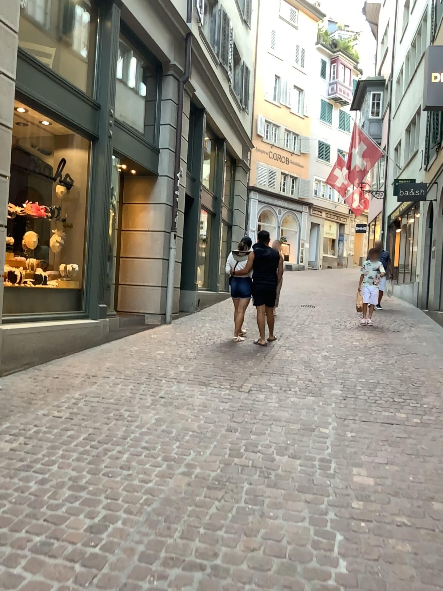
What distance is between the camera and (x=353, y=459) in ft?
10.2

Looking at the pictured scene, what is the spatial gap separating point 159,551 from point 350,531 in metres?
0.90

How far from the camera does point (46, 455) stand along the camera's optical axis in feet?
9.92

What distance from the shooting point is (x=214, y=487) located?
271cm

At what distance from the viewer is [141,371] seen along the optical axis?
16.2ft

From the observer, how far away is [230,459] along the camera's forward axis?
10.1 feet

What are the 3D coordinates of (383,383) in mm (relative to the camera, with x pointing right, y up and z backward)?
(1632, -946, -4938)

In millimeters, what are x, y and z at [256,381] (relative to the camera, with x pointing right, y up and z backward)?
(350, -906, -4848)

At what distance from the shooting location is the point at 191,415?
12.5ft

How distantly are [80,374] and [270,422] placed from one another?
2.04 m

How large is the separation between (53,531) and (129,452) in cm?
89

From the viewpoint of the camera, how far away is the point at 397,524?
7.89 feet

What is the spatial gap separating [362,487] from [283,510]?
544 millimetres

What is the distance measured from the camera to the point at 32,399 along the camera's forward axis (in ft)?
13.2

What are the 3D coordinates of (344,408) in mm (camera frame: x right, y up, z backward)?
(1029, -998, -4105)

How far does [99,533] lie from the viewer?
2.24 meters
